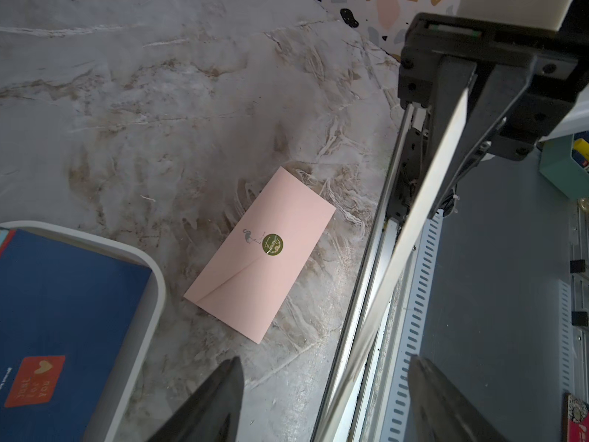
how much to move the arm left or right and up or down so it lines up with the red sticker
25.3 centimetres to the left and 11.4 centimetres down, roughly.

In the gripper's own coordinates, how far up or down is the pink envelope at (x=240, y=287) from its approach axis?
The gripper's vertical error to the pink envelope at (x=240, y=287), expressed in its own frame, is 12.6 centimetres down.

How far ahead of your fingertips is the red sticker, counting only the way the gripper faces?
8.0 centimetres or so.

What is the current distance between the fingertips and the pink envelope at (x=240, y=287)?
About 26.3 centimetres from the pink envelope.

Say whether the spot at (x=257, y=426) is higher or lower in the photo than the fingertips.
In the photo, the spot at (x=257, y=426) appears lower than the fingertips.

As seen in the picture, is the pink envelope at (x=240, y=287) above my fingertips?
Yes.

